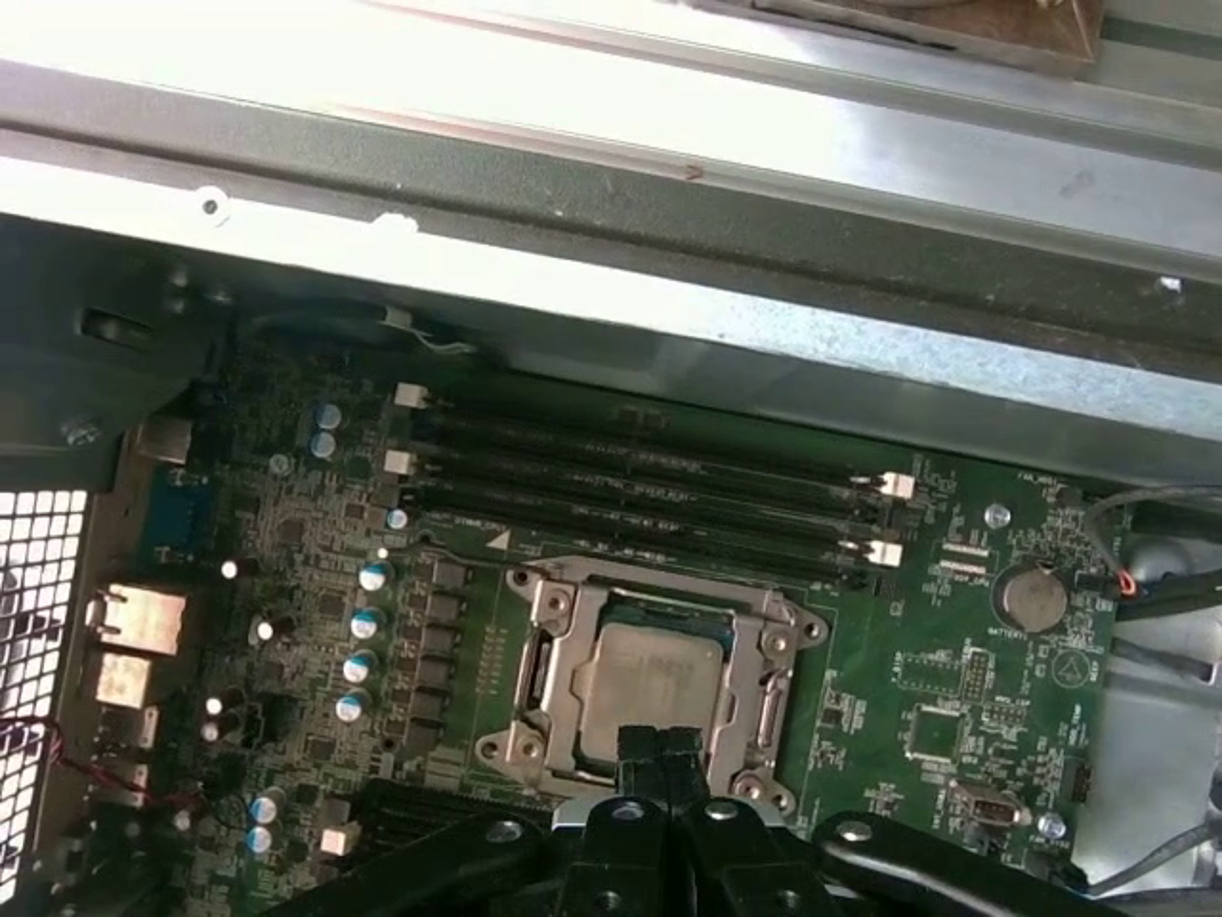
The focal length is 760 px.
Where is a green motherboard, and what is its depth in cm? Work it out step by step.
Position in the image: (401, 491)
Edges: (213, 628), (1099, 575)
Size in the image = sqrt((1099 - 213)**2 + (628 - 575)**2) = 888 px
Real size ~ 28.2 cm
Distance = focal length * real size / size in the image = 760 * 28.2 / 888 = 24.1 cm
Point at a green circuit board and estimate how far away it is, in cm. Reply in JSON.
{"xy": [927, 705], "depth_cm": 24.1}
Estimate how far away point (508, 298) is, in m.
0.092
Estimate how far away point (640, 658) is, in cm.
23.2
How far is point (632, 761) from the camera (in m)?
0.141
